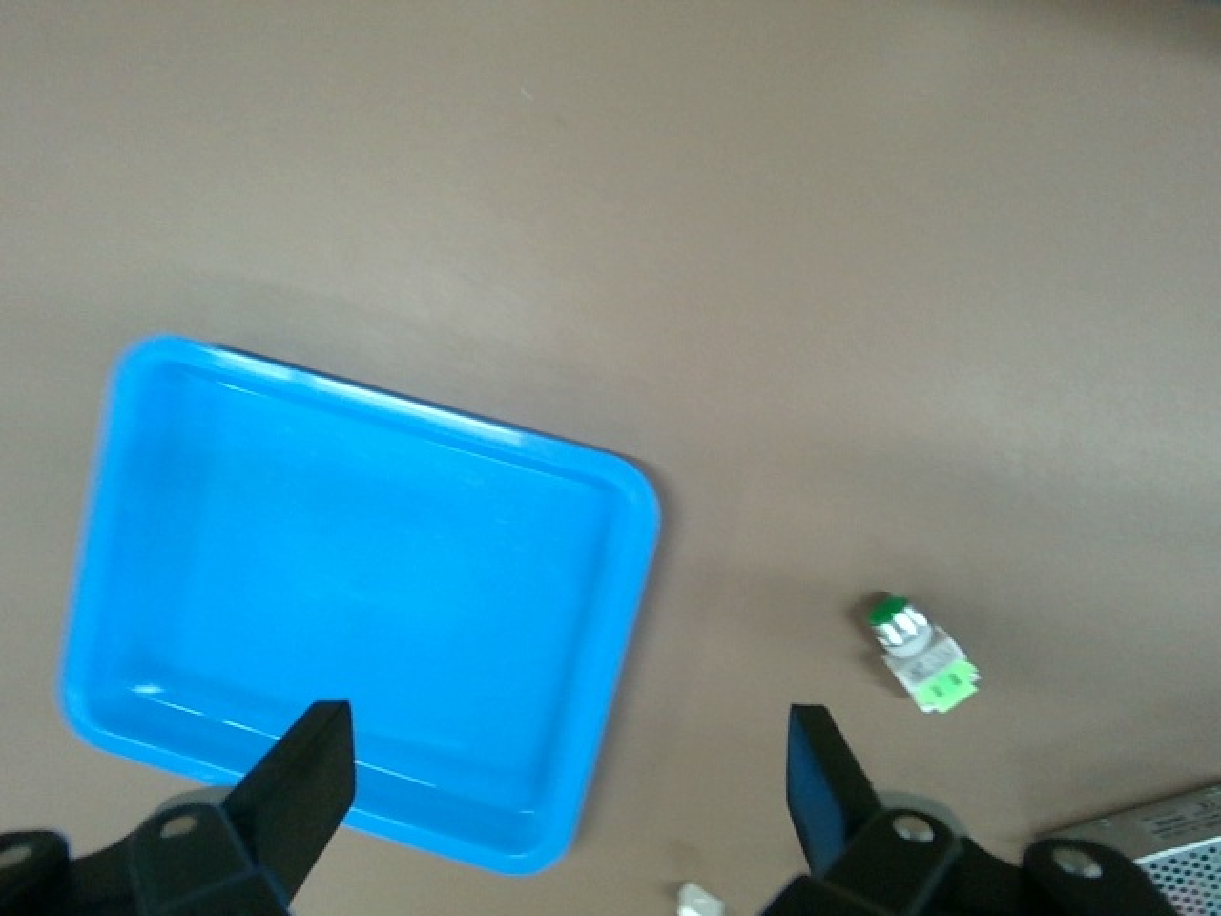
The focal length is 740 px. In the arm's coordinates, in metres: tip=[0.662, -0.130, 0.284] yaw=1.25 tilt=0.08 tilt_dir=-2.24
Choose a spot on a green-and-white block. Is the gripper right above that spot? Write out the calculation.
Green-and-white block: pixel (920, 655)
Where the gripper would land: (631, 547)
Gap right in the image: about 0.160 m
Gap up in the image: about -0.063 m
Image right, in the arm's axes = (cos(yaw), sin(yaw)) = (cos(1.25), sin(1.25)) = (0.315, 0.949)
Image up, in the arm's axes = (-sin(yaw), cos(yaw)) = (-0.949, 0.315)
Move = gap right * image right + gap up * image up = 0.160 * (0.315, 0.949) + (-0.063) * (-0.949, 0.315) = (0.110, 0.132) m
Goal = tip + move = (0.662, -0.130) + (0.110, 0.132) = (0.772, 0.002) m
Length of the move = sqrt(0.110^2 + 0.132^2) = 0.172 m
Lined up (within 0.02 m)? 0.172 >= 0.02, so no
